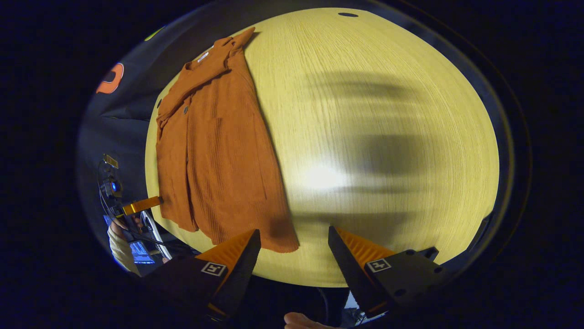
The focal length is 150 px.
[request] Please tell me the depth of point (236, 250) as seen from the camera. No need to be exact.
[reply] It's roughly 9 cm from the lens.
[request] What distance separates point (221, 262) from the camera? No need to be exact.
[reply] I'd say 7 cm.
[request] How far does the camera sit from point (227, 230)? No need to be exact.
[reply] It's about 20 cm away.
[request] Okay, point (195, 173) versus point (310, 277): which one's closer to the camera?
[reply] The nearer one is point (310, 277).
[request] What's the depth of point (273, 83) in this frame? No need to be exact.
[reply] It's about 18 cm away.
